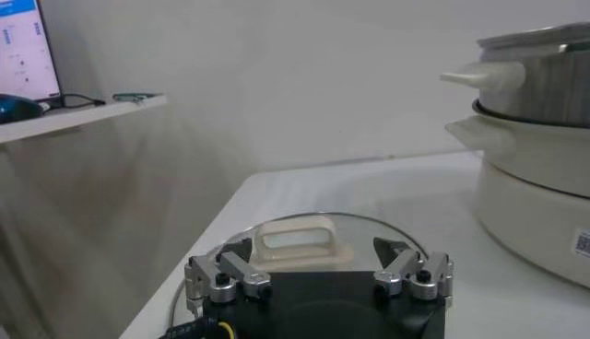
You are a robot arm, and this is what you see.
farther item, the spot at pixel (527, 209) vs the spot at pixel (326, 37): The spot at pixel (326, 37)
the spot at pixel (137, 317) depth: 31 centimetres
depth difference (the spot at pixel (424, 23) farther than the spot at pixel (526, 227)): 29 centimetres
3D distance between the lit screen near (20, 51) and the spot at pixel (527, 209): 93 centimetres
